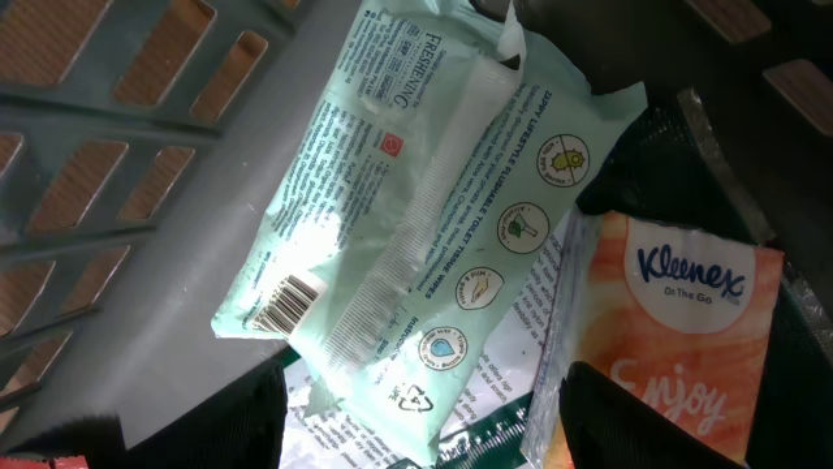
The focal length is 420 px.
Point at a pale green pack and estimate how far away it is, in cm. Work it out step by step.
Pixel: (380, 280)
Opposite edges: (319, 374), (520, 27)
Size in the image = sqrt((520 - 319)^2 + (374 - 27)^2) = 401 px
Real size: about 10.8 cm
Depth = focal length * real size / size in the image = 420 * 10.8 / 401 = 11.3 cm
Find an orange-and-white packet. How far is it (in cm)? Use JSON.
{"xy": [667, 295], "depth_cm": 10.3}
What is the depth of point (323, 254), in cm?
11.8
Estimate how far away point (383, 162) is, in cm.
11.3
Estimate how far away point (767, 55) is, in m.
0.102
